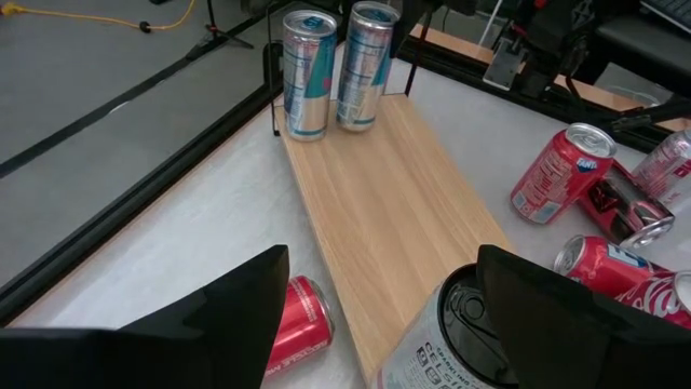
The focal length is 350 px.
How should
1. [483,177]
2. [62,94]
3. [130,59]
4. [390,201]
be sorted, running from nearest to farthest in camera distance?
1. [390,201]
2. [483,177]
3. [62,94]
4. [130,59]

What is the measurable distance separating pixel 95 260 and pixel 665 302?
502 mm

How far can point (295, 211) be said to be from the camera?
0.415 meters

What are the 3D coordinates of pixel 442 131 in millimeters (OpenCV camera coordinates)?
(147, -105, 549)

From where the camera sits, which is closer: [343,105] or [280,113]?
[343,105]

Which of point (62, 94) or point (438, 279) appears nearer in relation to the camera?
point (438, 279)

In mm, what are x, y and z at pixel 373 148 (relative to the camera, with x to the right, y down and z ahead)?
(31, -62, 438)

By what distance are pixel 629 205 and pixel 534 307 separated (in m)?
0.448

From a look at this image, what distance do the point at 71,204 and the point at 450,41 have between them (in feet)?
4.887

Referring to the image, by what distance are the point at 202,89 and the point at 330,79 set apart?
5.887 ft

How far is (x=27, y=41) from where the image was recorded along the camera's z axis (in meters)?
1.984

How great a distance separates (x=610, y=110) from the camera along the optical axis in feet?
2.070

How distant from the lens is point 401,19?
345 mm

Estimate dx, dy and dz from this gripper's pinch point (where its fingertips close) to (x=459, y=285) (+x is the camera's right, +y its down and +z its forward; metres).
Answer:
(0.040, 0.020, 0.047)

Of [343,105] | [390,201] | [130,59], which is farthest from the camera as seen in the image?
[130,59]

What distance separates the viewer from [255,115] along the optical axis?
1.683 feet

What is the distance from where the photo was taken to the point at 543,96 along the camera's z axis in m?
0.618

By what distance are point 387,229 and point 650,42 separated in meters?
0.781

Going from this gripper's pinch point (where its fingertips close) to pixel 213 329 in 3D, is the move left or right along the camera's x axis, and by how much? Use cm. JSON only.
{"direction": "left", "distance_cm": 3.4}

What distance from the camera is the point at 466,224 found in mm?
381

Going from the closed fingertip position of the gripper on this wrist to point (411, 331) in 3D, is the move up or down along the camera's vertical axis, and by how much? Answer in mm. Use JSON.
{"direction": "down", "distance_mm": 47}

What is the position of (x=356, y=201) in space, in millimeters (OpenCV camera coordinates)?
(9, 4, 382)

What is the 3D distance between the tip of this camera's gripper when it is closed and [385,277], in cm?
22.7

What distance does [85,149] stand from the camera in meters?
1.548

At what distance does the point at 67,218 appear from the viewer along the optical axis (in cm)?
132.0

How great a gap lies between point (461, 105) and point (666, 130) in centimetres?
35.7
